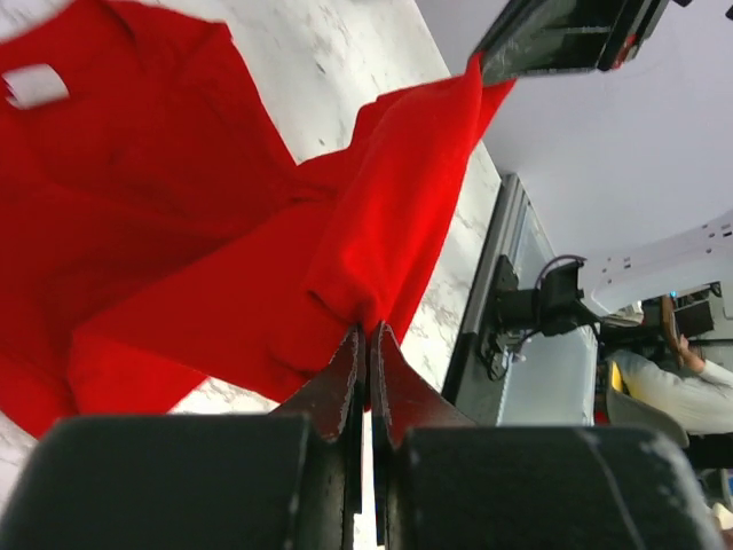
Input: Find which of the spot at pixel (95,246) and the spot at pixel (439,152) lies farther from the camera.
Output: spot at pixel (95,246)
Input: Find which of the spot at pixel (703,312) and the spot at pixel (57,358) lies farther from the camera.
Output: spot at pixel (703,312)
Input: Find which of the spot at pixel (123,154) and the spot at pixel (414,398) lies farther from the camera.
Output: spot at pixel (123,154)
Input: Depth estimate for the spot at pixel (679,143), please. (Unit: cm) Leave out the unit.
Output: 72.2
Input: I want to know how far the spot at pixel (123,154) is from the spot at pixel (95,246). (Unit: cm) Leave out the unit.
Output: 6.1
